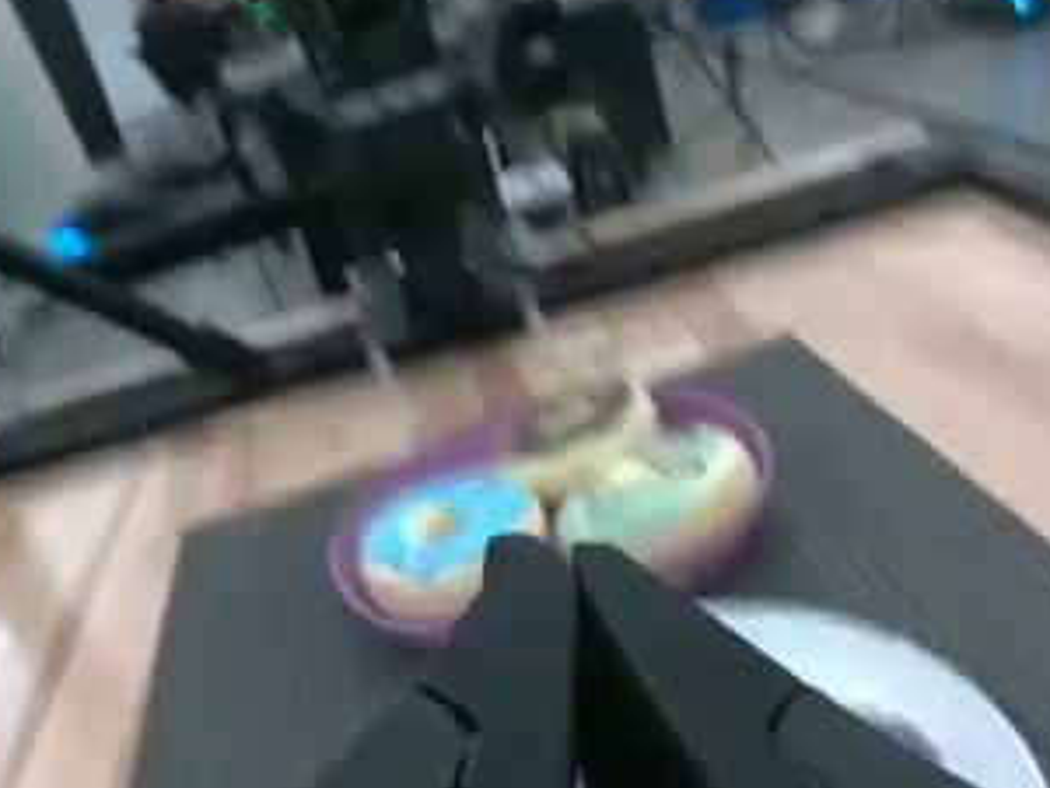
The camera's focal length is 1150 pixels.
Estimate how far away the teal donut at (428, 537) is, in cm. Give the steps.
True size ~ 7.7 cm
Edge pixels: (361, 559), (530, 491)
Size in the image = sqrt((530 - 361)**2 + (559 - 491)**2) = 182 px
Depth = focal length * true size / size in the image = 1150 * 7.7 / 182 = 48.7 cm
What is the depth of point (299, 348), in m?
0.809
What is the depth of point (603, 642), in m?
0.086
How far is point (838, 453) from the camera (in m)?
0.512
